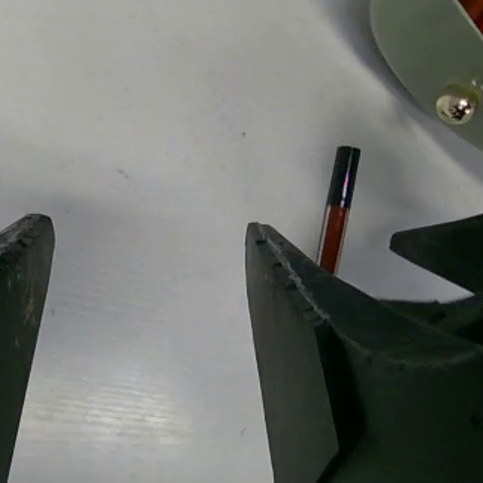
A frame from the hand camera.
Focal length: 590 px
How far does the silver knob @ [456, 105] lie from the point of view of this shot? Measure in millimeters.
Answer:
Approximately 337 mm.
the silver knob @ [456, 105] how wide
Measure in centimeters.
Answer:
Approximately 2.2 cm.
